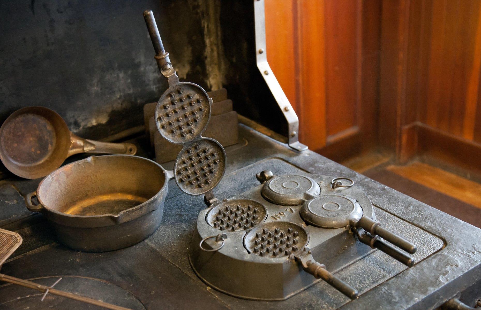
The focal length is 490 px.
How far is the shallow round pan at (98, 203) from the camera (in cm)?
130.4
